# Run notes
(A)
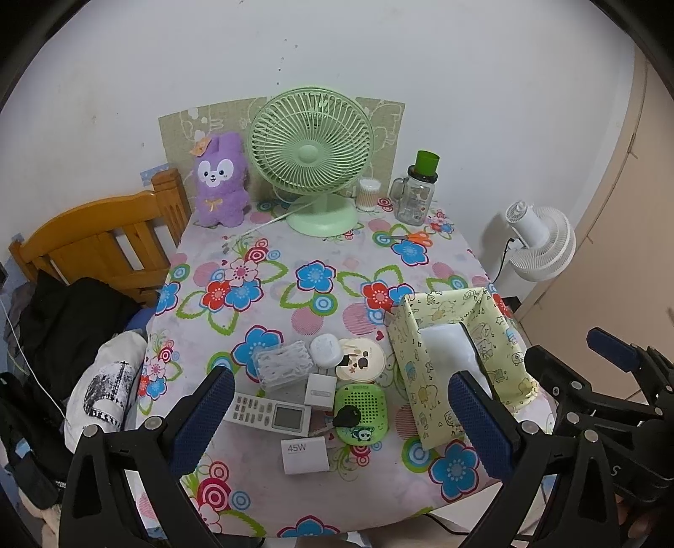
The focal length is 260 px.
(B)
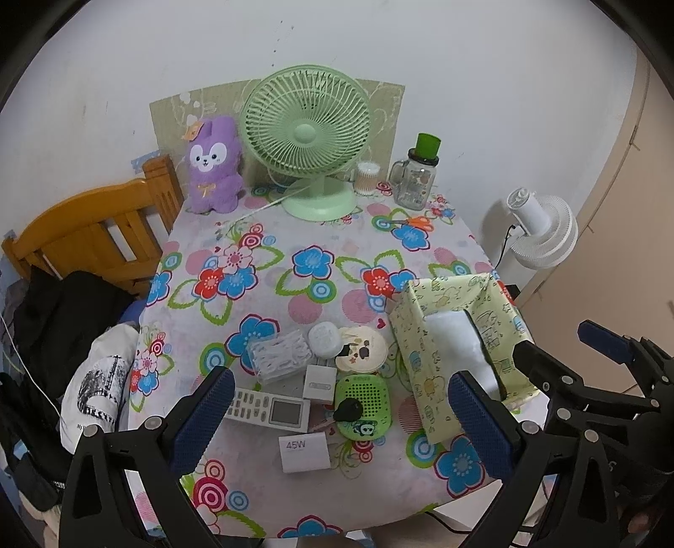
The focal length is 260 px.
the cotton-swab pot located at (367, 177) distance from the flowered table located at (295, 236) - 0.236 metres
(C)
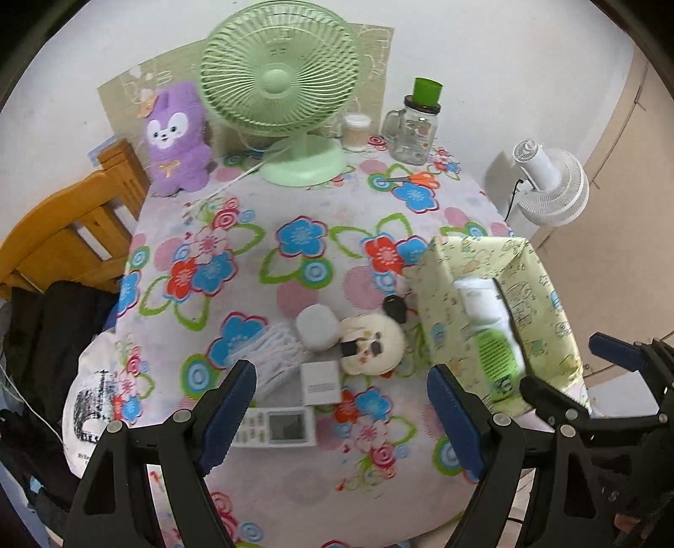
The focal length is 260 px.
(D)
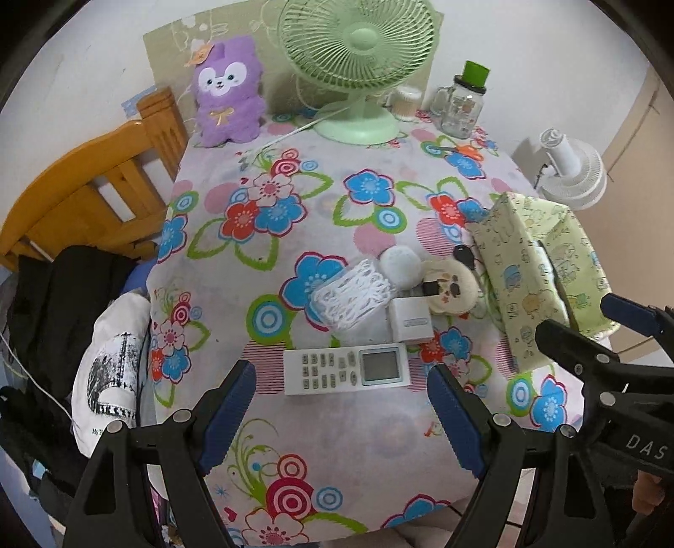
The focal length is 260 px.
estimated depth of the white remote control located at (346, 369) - 0.237 metres
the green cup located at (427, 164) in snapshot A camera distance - 0.500 metres
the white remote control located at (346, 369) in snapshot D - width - 0.043 metres
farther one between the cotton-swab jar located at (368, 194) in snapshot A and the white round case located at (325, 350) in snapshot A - the cotton-swab jar
